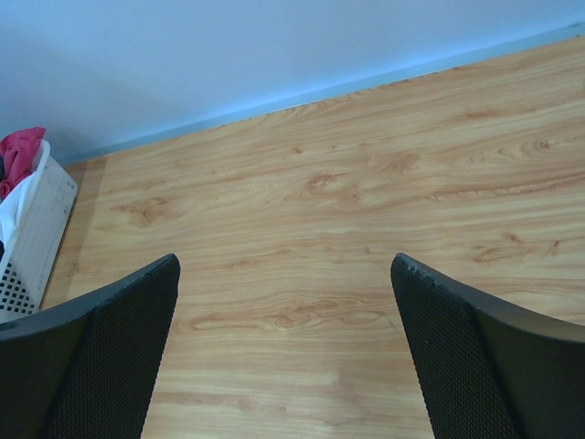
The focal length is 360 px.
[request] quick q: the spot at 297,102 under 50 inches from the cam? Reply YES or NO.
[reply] YES
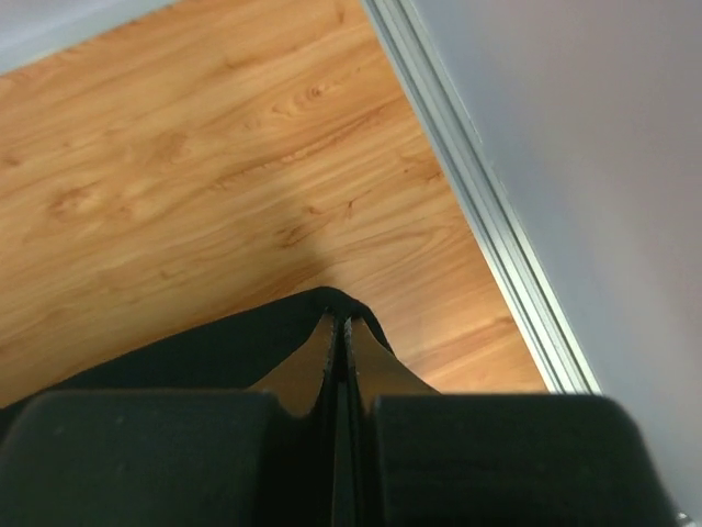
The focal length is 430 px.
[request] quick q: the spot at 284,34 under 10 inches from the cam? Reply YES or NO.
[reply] NO
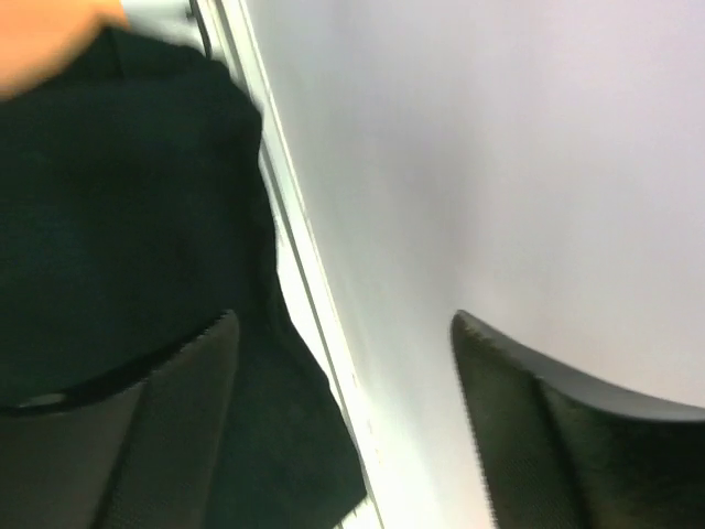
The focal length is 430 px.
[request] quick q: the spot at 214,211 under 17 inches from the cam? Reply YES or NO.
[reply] YES
